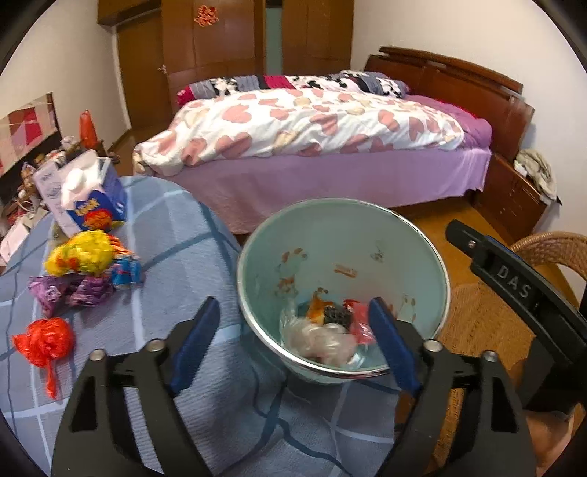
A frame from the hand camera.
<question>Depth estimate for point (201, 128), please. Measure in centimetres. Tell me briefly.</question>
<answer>Roughly 61.6 centimetres from the viewpoint.</answer>
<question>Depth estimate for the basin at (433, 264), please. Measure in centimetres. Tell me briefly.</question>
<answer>Roughly 22.2 centimetres from the viewpoint.</answer>
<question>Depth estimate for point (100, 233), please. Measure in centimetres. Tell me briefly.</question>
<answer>Roughly 16.0 centimetres from the viewpoint.</answer>
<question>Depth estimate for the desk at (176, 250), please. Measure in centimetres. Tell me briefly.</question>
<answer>Roughly 20.6 centimetres from the viewpoint.</answer>
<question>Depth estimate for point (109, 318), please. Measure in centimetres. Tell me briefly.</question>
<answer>Roughly 15.4 centimetres from the viewpoint.</answer>
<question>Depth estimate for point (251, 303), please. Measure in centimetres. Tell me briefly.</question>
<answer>Roughly 20.1 centimetres from the viewpoint.</answer>
